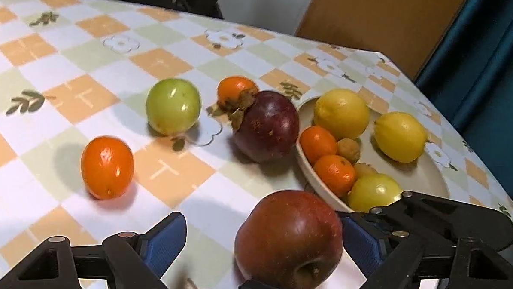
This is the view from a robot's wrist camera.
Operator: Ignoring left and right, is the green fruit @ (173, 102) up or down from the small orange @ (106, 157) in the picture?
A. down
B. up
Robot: B. up
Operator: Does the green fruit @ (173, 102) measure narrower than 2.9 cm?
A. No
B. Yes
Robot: A. No
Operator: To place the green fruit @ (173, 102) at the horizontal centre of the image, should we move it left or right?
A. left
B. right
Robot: B. right
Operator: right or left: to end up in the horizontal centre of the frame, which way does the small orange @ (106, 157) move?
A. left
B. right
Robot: B. right
